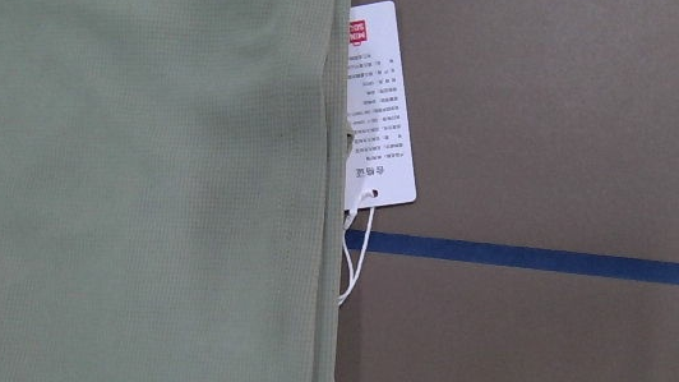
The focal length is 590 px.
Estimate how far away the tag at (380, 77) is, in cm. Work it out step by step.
Actual span ≈ 10.0 cm
Endpoints: (380, 3), (380, 205)
Span in the image = 205 − 3 = 202 px
Distance from the camera = focal length × actual span / span in the image = 590 × 10.0 / 202 = 29.2 cm
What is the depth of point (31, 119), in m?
0.299
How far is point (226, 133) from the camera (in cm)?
28.3
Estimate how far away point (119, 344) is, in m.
0.288
